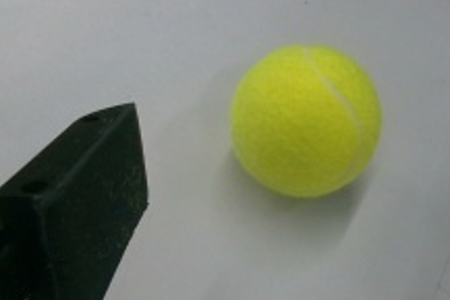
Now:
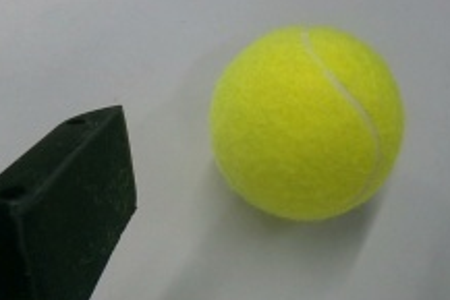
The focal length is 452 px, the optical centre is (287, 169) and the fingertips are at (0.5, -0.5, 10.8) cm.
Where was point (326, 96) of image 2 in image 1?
[321, 93]
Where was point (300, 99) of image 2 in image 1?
[302, 96]
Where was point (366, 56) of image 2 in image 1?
[352, 67]
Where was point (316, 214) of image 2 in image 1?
[313, 188]
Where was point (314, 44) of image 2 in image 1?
[312, 56]
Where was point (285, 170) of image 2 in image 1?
[289, 150]
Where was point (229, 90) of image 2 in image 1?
[247, 90]
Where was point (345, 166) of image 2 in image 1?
[335, 147]
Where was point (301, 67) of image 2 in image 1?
[303, 72]
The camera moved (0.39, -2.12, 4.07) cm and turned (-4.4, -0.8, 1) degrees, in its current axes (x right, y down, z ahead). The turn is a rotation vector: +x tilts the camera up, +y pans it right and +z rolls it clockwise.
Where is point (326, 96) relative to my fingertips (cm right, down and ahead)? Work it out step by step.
In image 1: (321, 93)
Lens distortion: small
Corrected for the turn = (321, 93) rotated by (4.4, 0.8, -1) degrees = (326, 56)
Shift in y = 56 - 96 = -40 px
Pixels from centre = 56 - 169 = -113 px
Depth = (focal length * move down - pixels from centre * move ahead) / shift = (452 * (-2.12) - (-113) * 4.07) / (-40) = (-958.24 - (-459.91)) / (-40) = -498.33 / (-40) = 12.5 cm
Right of the camera = (x - centre x) * depth / focal length = (326 - 287) * 12.5 / 452 = 1.1 cm
Down from the camera = (y - centre y) * depth / focal length = (96 - 169) * 12.5 / 452 = -2.0 cm
Offset = (right, down, depth) - fingertips = (1.1, -2.0, 12.5) - (0.5, -0.5, 10.8) = (0.6, -1.5, 1.7) cm
If I closed now, would that point be between the fingertips? no
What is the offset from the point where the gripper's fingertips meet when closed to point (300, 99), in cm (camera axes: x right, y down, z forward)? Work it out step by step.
In image 1: (302, 96)
Lens distortion: small
Corrected for the turn = (302, 96) rotated by (4.4, 0.8, -1) degrees = (307, 60)
Shift in y = 60 - 99 = -39 px
Pixels from centre = 60 - 169 = -109 px
Depth = (focal length * move down - pixels from centre * move ahead) / shift = (452 * (-2.12) - (-109) * 4.07) / (-39) = (-958.24 - (-443.63)) / (-39) = -514.61 / (-39) = 13.2 cm
Right of the camera = (x - centre x) * depth / focal length = (300 - 287) * 13.2 / 452 = 0.4 cm
Down from the camera = (y - centre y) * depth / focal length = (99 - 169) * 13.2 / 452 = -2.0 cm
Offset = (right, down, depth) - fingertips = (0.4, -2.0, 13.2) - (0.5, -0.5, 10.8) = (-0.1, -1.5, 2.4) cm
If I closed now, would that point be between the fingertips? no
